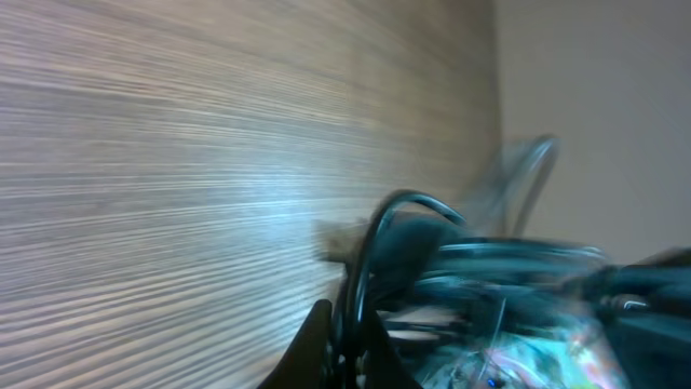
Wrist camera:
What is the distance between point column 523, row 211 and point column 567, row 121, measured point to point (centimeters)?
About 22.4cm.

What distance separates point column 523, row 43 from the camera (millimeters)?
About 814mm.

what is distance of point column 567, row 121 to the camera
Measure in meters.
About 0.770m.

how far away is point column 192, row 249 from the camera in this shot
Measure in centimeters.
About 26.8cm.

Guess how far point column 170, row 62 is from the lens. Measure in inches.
About 10.2in.

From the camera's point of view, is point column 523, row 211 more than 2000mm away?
Nope.

